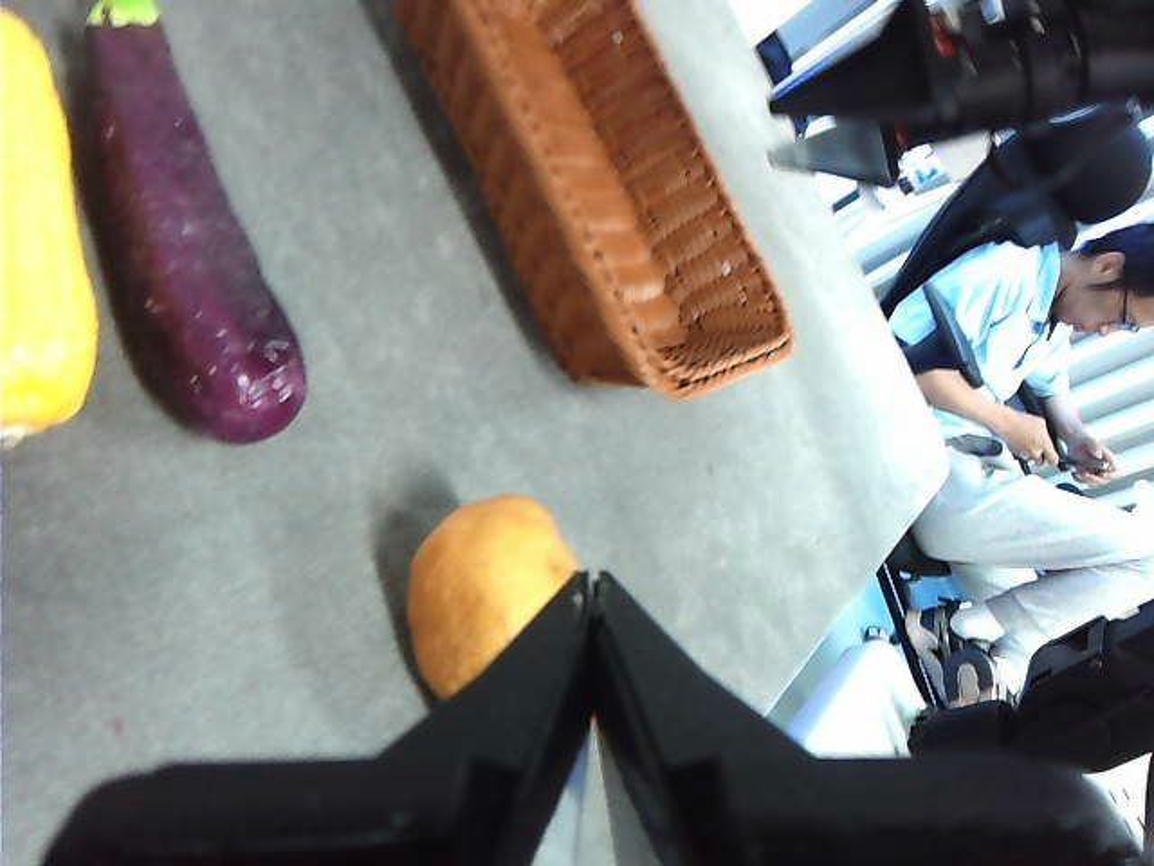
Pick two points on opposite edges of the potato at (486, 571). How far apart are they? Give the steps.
Actual size ~ 6.3 cm
Opposite edges: (411, 647), (547, 511)
Size in the image = sqrt((547 - 411)**2 + (647 - 511)**2) = 192 px
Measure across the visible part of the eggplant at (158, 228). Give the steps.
Actual size ~ 4.2 cm
Opposite edges: (99, 254), (227, 200)
Size in the image = sqrt((227 - 99)**2 + (254 - 200)**2) = 139 px
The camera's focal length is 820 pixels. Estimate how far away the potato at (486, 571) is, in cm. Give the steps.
Distance = focal length * actual size / size in the image = 820 * 6.3 / 192 = 26.9 cm
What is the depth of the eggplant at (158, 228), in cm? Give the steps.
Distance = focal length * actual size / size in the image = 820 * 4.2 / 139 = 24.8 cm
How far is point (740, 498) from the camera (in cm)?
49.2
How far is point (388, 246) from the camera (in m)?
0.348
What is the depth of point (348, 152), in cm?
35.4
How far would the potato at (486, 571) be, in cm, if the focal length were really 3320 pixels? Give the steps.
Distance = focal length * actual size / size in the image = 3320 * 6.3 / 192 = 108.9 cm
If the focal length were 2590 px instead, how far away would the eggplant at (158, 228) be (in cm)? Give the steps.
Distance = focal length * actual size / size in the image = 2590 * 4.2 / 139 = 78.3 cm
